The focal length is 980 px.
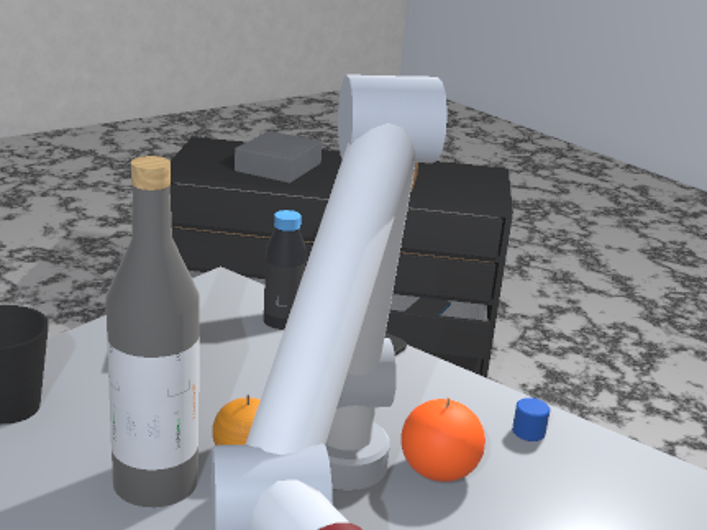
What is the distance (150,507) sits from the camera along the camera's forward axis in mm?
840

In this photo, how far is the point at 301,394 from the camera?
59.4 centimetres

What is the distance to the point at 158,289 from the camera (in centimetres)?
76.5

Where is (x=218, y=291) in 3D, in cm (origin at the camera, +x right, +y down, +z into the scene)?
(-16.9, 3.3, 123.0)

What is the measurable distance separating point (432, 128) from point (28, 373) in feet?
1.541

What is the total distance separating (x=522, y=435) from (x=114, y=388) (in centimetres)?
41.1

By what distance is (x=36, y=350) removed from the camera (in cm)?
91.5

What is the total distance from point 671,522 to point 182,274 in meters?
0.485

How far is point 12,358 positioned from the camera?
35.29 inches

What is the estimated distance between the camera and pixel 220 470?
0.561 m

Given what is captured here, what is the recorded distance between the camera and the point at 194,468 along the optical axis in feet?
2.812

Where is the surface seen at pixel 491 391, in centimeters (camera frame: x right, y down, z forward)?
(14.8, 13.6, 106.2)

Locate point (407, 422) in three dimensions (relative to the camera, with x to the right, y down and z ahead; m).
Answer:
(0.049, 0.144, 0.899)

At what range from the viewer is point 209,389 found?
3.346 feet

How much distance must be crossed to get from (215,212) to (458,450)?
140.0 cm

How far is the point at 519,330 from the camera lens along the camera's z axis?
2.805 metres
